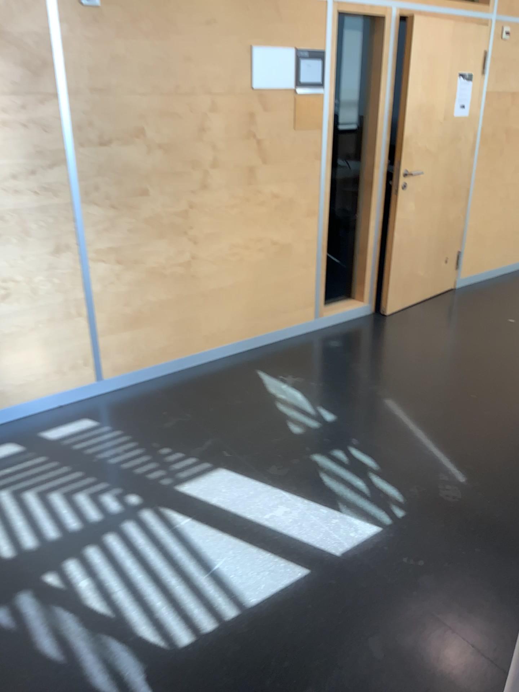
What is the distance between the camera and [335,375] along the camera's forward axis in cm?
345

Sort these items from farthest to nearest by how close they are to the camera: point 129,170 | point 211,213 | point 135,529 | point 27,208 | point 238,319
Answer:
1. point 238,319
2. point 211,213
3. point 129,170
4. point 27,208
5. point 135,529

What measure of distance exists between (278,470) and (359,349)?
1.46 m

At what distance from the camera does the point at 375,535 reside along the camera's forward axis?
2.20 metres

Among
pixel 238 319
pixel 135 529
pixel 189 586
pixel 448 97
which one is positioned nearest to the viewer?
pixel 189 586

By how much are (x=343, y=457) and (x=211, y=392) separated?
92 cm

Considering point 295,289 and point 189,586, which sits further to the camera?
point 295,289

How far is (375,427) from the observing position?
115 inches

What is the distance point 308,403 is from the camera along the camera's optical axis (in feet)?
10.3

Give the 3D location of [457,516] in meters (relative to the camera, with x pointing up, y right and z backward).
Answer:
(-0.70, 0.79, -2.30)

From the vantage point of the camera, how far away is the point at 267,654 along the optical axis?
1733 mm

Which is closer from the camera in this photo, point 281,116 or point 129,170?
point 129,170

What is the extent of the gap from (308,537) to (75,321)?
168cm

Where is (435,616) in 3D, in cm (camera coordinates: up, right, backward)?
(-89, 57, -186)

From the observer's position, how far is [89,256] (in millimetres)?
2996

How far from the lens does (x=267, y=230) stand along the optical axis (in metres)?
3.66

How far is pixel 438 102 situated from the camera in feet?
13.6

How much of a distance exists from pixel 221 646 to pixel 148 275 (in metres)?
2.03

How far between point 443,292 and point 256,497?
3.12 metres

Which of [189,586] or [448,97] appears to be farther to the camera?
[448,97]

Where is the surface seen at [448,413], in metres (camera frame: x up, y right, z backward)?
(-0.39, 1.00, -3.03)

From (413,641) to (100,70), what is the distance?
2.68m

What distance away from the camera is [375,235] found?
419 centimetres
